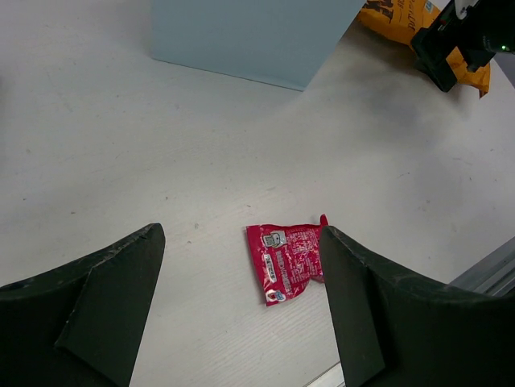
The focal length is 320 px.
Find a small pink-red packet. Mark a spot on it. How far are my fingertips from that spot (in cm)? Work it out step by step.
Where the fingertips would meet: at (240, 232), depth: about 14.9 cm
Small pink-red packet: at (285, 253), depth: about 35.6 cm
Ahead = object depth - fingertip depth = 35.6 - 14.9 = 20.7 cm
Right of the fingertips: about 4.3 cm
Down from the fingertips: about 4.7 cm
Straight-line distance = sqrt(ahead^2 + right^2 + down^2) = sqrt(20.7^2 + 4.3^2 + 4.7^2) = 21.7 cm
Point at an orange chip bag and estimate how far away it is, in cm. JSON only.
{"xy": [397, 19], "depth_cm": 45.7}
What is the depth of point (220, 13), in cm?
32.7
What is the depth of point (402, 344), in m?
0.067
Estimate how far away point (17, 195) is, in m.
0.312
